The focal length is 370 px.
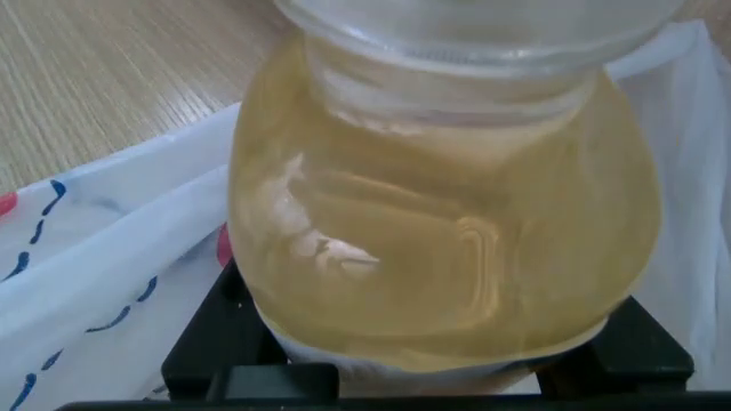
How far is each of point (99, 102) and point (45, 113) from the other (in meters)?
0.031

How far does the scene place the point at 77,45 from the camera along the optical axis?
26.7 cm

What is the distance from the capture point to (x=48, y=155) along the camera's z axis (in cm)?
21.7

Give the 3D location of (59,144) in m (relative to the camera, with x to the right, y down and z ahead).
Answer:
(-0.184, -0.036, 0.222)

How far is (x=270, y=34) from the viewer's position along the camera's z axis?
0.974 feet

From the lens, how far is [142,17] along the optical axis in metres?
0.290

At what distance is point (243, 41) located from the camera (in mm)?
289

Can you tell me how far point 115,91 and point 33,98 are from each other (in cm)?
4.8

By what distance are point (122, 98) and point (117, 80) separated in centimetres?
1.9

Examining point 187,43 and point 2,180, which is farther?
point 187,43

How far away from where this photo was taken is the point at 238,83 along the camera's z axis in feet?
0.869

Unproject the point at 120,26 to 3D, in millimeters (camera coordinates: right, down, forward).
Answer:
(-187, -136, 282)

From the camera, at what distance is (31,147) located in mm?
219

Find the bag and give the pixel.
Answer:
[91,263]

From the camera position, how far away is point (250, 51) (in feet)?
0.931

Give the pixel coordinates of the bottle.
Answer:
(446, 228)

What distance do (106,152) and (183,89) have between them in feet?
0.216
